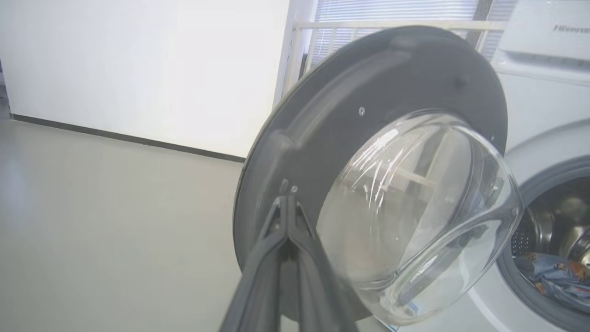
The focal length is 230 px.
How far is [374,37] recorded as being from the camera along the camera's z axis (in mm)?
195

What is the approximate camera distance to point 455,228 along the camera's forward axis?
22.5 centimetres

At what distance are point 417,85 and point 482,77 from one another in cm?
10.7

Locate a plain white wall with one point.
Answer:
[138, 69]

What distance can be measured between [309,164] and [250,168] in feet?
0.167

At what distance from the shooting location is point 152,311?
21.58 inches

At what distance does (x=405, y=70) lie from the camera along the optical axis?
204 millimetres

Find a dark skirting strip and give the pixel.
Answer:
(115,136)

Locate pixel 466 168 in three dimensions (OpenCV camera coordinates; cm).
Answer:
(17.9, 0.6, 23.2)

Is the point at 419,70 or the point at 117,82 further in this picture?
the point at 117,82

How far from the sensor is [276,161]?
0.183 meters

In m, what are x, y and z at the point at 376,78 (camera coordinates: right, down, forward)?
(0.070, -0.074, 0.195)

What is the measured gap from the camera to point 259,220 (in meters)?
0.189

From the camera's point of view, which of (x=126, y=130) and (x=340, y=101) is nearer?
(x=340, y=101)

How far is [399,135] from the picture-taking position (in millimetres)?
216

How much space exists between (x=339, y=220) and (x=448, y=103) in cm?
17.4

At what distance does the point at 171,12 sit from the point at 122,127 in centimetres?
76.9

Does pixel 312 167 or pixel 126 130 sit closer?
pixel 312 167

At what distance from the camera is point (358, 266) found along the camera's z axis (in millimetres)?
217
